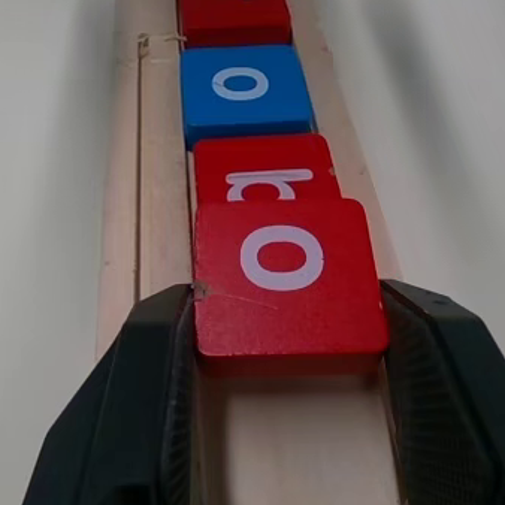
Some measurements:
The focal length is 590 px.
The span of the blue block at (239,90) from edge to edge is 1.1 in.
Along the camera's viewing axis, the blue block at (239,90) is 5.3 in out.
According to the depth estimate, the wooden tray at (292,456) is 3.8 in from the camera.
